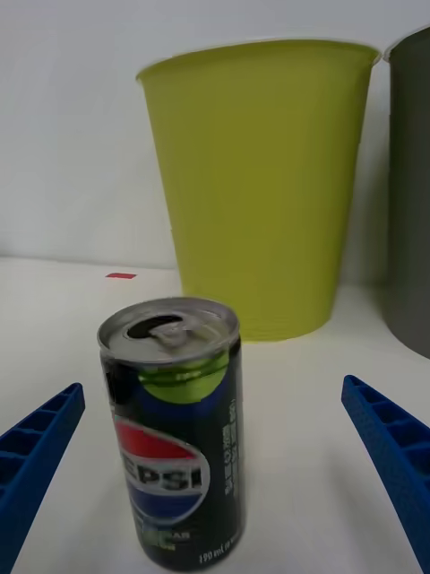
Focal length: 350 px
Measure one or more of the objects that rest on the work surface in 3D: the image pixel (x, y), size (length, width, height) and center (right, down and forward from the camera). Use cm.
- black pepsi can: [171, 367], [4.7, 4.5, 10.6], [-1.4, 6.3, 14.5] cm

